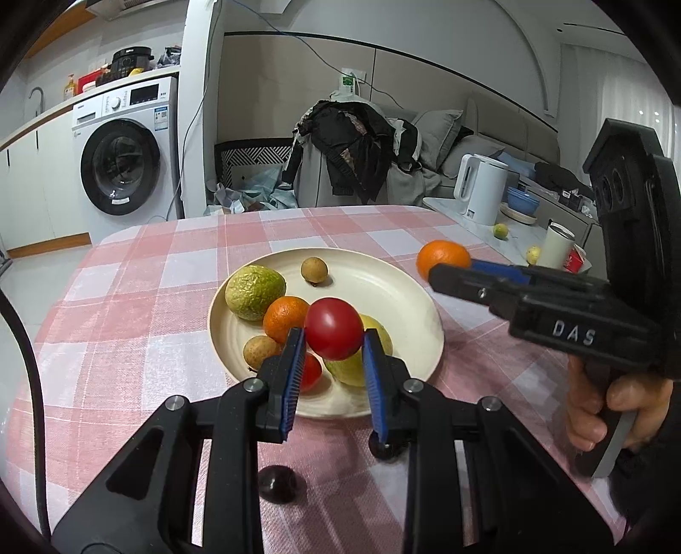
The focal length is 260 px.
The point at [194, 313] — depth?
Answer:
approx. 0.264 m
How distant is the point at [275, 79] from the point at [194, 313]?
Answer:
approx. 2.001 m
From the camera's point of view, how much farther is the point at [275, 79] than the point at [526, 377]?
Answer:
approx. 1.367 m
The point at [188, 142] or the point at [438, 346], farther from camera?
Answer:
the point at [188, 142]
